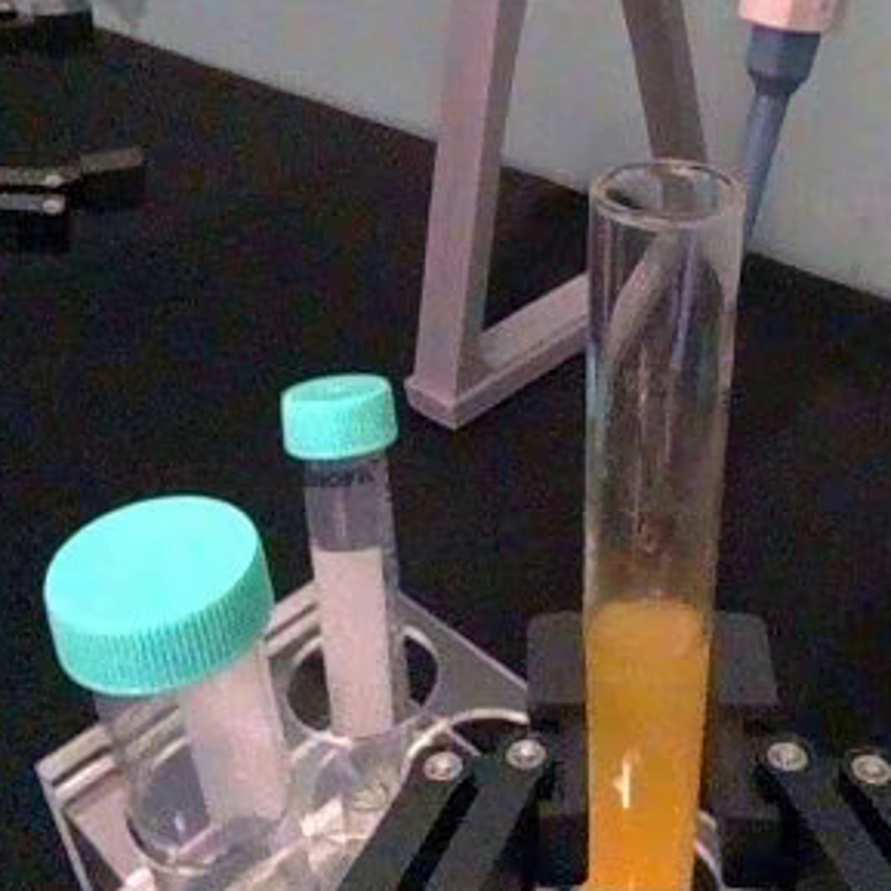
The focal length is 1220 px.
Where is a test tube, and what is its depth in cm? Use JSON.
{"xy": [340, 427], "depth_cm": 22.8}
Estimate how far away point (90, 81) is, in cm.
75.3
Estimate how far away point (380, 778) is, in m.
0.24
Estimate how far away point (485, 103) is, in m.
0.39
